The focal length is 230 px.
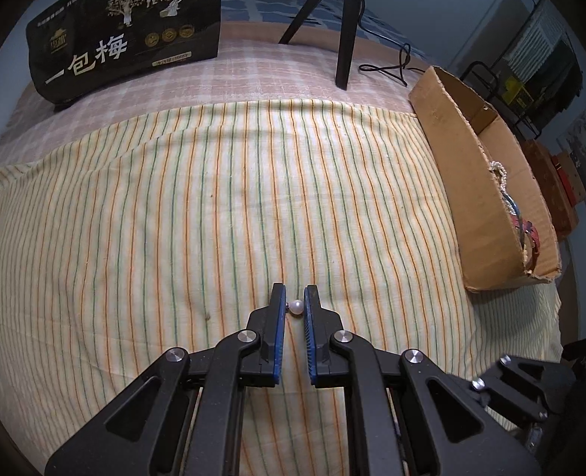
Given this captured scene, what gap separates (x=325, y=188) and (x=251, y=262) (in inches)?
2.75

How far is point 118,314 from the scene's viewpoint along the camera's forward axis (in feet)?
0.32

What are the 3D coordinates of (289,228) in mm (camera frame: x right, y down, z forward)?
(-2, -6, 138)

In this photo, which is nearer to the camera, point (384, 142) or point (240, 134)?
point (240, 134)

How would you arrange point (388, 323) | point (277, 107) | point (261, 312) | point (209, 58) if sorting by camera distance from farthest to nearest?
point (209, 58) > point (277, 107) > point (388, 323) > point (261, 312)

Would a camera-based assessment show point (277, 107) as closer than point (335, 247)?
No

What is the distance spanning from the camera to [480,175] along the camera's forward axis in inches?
5.16

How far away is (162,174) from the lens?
0.13 metres

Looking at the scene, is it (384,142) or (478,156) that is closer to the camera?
(478,156)

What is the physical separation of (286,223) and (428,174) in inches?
5.79

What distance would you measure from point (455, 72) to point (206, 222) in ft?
7.75

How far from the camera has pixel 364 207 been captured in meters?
0.16

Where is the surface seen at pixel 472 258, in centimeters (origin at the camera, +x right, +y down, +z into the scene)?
(14.4, 1.8, 14.5)

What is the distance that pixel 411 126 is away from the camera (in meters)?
0.21

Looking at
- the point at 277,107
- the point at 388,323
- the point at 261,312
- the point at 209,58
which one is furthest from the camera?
the point at 209,58

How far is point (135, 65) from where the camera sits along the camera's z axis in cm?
15.2

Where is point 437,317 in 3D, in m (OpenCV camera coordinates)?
(0.104, 0.058, 0.137)

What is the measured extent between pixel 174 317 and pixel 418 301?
0.15m

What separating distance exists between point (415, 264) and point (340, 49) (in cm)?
23.9

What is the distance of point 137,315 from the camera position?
0.332 feet

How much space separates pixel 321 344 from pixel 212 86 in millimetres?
222

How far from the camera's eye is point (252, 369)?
2.68 inches

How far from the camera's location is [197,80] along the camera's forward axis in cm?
17.5
